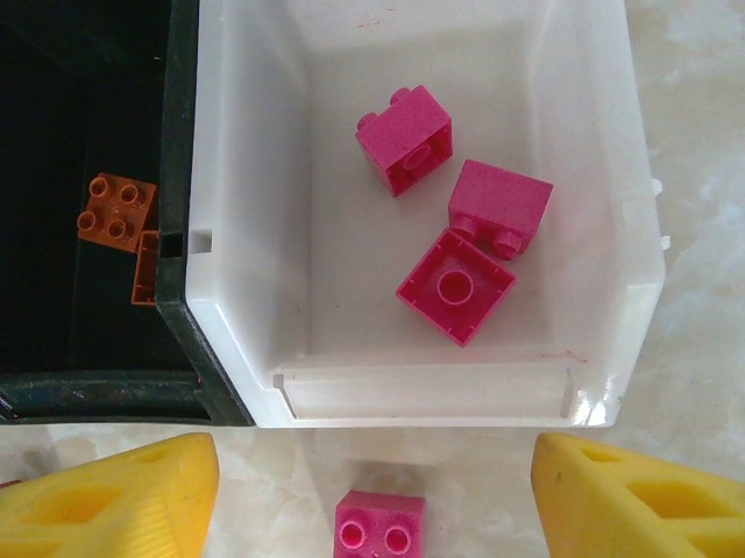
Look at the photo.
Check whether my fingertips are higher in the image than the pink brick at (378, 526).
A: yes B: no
A

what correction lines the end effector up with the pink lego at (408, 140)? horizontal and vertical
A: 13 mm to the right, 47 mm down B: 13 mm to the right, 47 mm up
B

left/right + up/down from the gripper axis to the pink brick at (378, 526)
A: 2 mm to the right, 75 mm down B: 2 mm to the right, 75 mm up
A

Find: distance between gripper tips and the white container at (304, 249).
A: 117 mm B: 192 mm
A

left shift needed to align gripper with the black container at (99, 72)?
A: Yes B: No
A

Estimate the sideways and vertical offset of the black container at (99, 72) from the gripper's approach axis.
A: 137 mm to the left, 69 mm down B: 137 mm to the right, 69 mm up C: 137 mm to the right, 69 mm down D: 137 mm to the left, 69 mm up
D

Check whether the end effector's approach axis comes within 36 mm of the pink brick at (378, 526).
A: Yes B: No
B

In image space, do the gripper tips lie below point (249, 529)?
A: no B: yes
A

